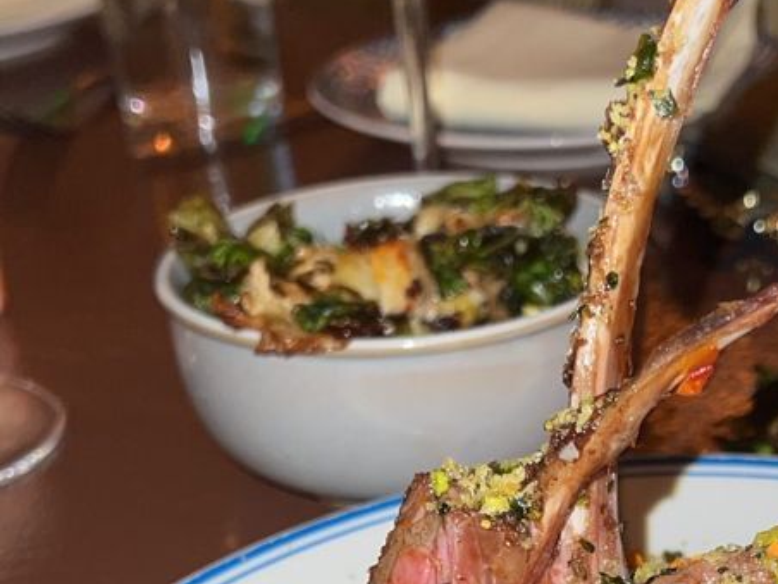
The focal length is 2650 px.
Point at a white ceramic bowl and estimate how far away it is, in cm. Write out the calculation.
Pixel: (369, 381)
Endpoints: (183, 372), (558, 372)
Apparent size = 558 - 183 = 375 px
Physical size ≈ 10.4 cm
Depth = focal length × physical size / apparent size = 2650 × 10.4 / 375 = 73.5 cm
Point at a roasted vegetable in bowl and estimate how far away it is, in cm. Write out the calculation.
Pixel: (384, 267)
Endpoints: (183, 288), (579, 250)
Apparent size = √((579 - 183)² + (288 - 250)²) = 398 px
Physical size ≈ 11.3 cm
Depth = focal length × physical size / apparent size = 2650 × 11.3 / 398 = 75.2 cm
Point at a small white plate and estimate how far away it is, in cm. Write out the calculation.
Pixel: (455, 143)
Endpoints: (310, 81), (605, 167)
Apparent size = √((605 - 310)² + (167 - 81)²) = 307 px
Physical size ≈ 11.1 cm
Depth = focal length × physical size / apparent size = 2650 × 11.1 / 307 = 95.8 cm
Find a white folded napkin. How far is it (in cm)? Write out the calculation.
Pixel: (546, 69)
Endpoints: (377, 90), (753, 43)
Apparent size = √((753 - 377)² + (90 - 43)²) = 379 px
Physical size ≈ 13.7 cm
Depth = focal length × physical size / apparent size = 2650 × 13.7 / 379 = 95.8 cm
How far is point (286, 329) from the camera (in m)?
0.73
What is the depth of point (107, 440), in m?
0.82
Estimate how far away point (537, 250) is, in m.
0.75
